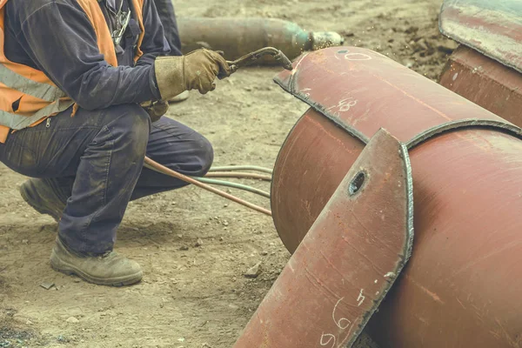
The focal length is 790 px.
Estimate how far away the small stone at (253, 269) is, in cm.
366.2
